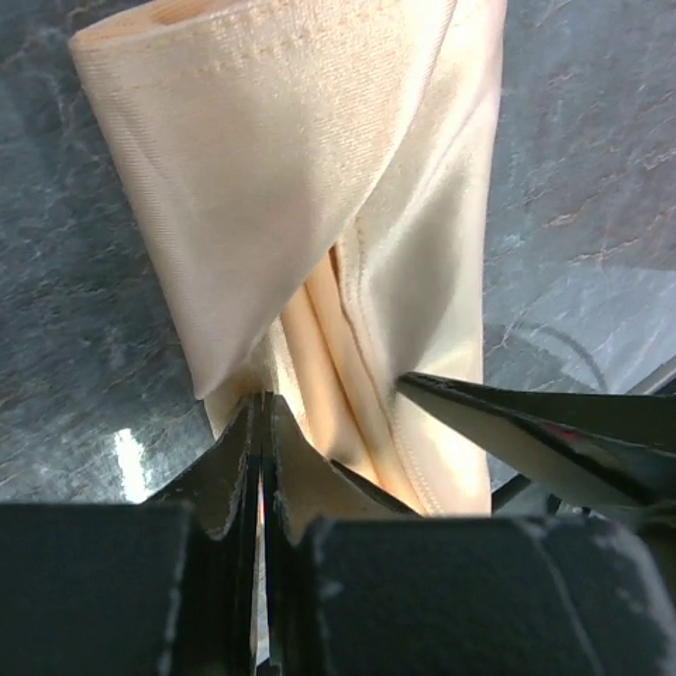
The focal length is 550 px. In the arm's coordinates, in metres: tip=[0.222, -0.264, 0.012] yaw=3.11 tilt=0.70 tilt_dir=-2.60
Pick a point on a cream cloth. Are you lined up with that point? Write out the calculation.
Cream cloth: pixel (299, 144)
Spot straight below the gripper: (249, 398)
Gap right in the image ≈ 0.003 m
Gap up in the image ≈ 0.070 m
Image right, in the arm's axes = (cos(yaw), sin(yaw)) = (cos(3.11), sin(3.11)) = (-1.000, 0.032)
Image up, in the arm's axes = (-sin(yaw), cos(yaw)) = (-0.032, -1.000)
Move = gap right × image right + gap up × image up = 0.003 × (-1.000, 0.032) + 0.070 × (-0.032, -1.000) = (-0.005, -0.070) m
Target = tip + move = (0.222, -0.264) + (-0.005, -0.070) = (0.217, -0.334) m
Distance to move = √((-0.005)² + (-0.070)²) = 0.070 m
Lined up (within 0.02 m)? 0.070 ≥ 0.02, so no
